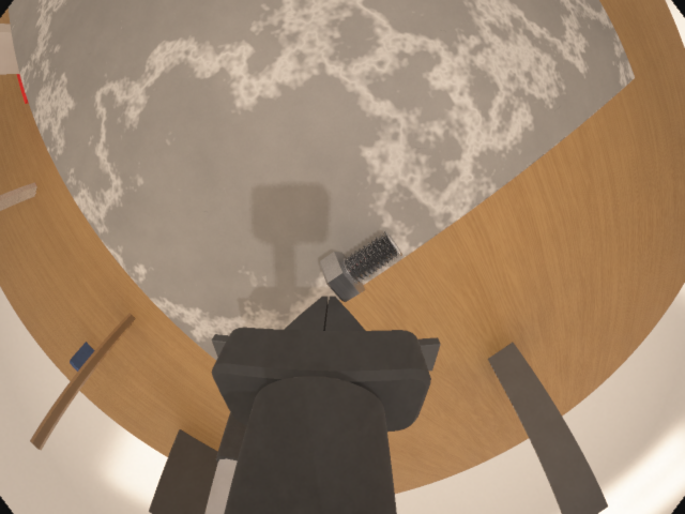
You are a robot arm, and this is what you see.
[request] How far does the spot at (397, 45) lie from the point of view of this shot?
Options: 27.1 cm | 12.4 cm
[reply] 12.4 cm
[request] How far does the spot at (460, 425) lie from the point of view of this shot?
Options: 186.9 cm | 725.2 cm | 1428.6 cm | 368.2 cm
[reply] 186.9 cm
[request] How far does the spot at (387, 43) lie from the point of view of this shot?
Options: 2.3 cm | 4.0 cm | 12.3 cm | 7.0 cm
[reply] 12.3 cm
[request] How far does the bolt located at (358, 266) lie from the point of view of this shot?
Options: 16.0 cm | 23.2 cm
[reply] 16.0 cm
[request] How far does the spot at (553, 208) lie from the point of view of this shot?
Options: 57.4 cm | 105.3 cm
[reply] 105.3 cm
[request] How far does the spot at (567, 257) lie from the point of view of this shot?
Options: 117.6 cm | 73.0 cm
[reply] 117.6 cm
